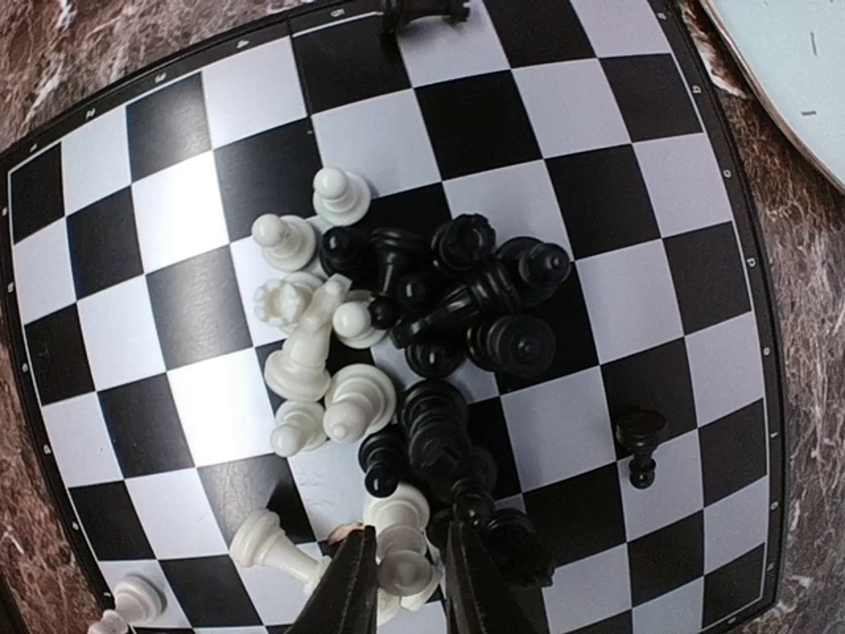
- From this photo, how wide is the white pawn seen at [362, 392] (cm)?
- 1.9 cm
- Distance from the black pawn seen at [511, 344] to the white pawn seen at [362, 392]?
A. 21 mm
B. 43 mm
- B
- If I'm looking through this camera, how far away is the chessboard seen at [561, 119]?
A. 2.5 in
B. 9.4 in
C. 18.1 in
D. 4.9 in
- D
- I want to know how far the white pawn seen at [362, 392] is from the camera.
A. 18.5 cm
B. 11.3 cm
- B
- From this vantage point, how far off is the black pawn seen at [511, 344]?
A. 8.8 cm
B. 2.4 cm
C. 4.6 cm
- A
